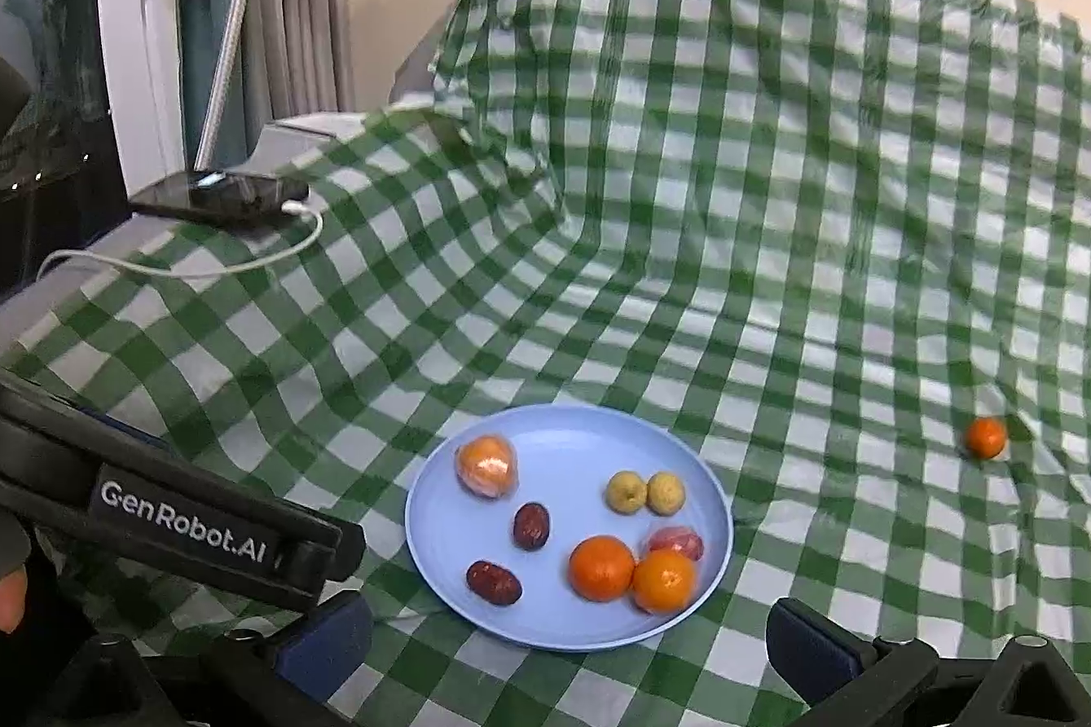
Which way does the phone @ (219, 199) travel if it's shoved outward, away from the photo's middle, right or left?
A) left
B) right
A)
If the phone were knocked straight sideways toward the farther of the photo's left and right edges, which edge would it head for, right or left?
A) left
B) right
B)
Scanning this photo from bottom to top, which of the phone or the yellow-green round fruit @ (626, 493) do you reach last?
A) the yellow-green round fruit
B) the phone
B)
